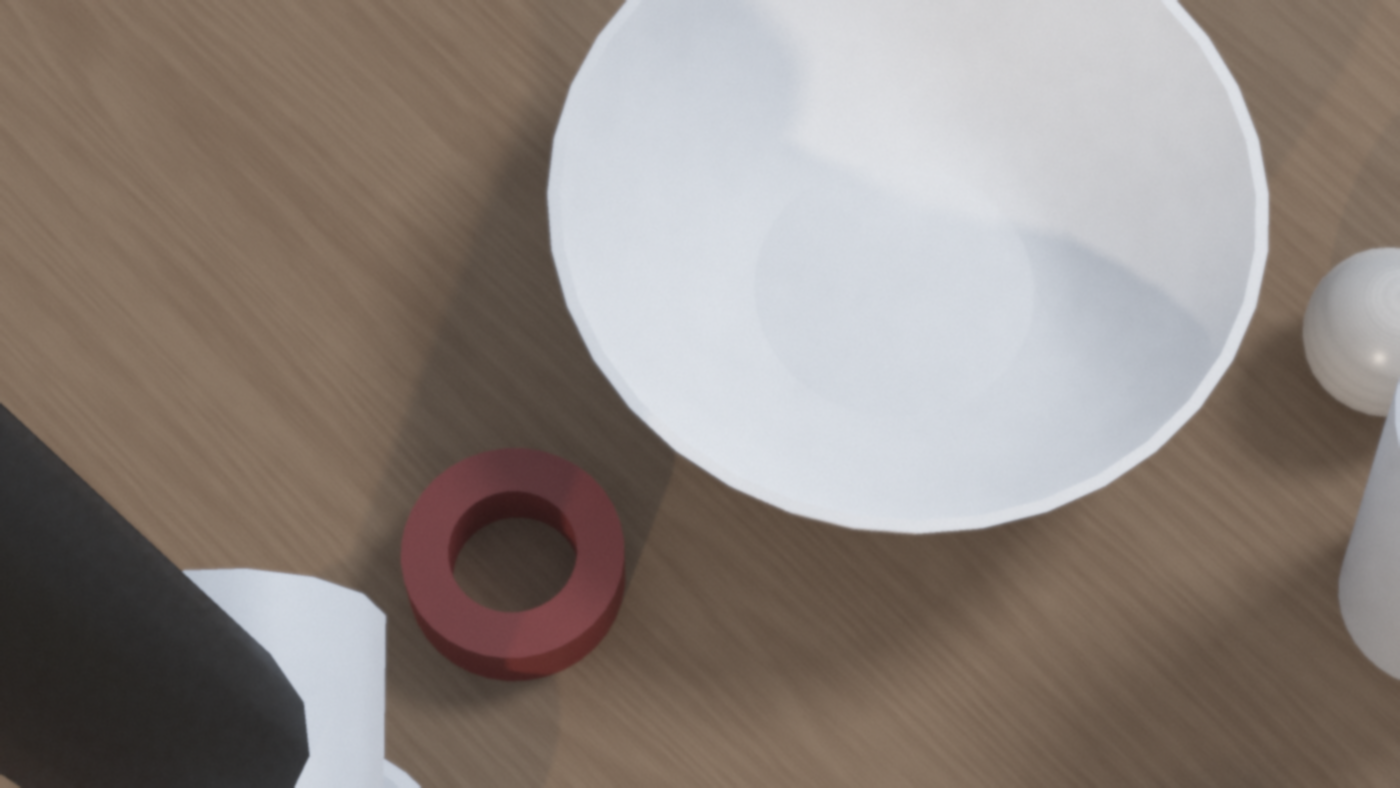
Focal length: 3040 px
### Distance of the bowl near (909,243) from the lens in cm? Leave out the unit.
80.0

### Is point (1151,25) nearer than 120 cm to the camera or not?
yes

### So is point (947,73) further from the camera than 40 cm, would you say?
yes

